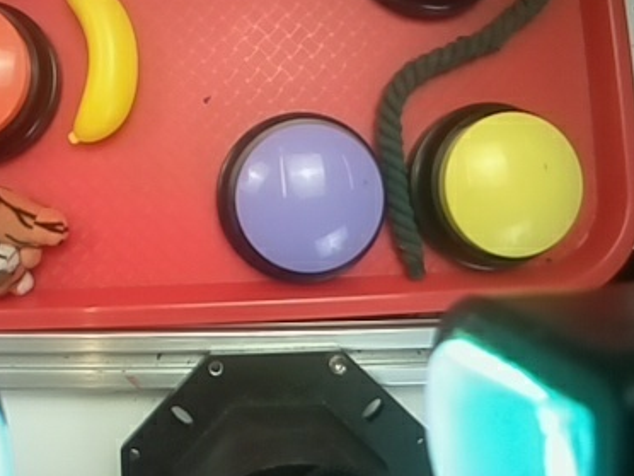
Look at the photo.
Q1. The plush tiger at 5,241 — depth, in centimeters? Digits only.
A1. 25.7

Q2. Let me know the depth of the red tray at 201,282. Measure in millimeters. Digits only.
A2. 291

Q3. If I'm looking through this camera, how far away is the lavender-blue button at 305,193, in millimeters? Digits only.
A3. 270

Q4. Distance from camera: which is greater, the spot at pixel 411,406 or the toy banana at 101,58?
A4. spot at pixel 411,406

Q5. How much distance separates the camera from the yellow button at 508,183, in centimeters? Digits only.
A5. 28.7

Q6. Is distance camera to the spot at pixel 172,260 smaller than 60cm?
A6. yes

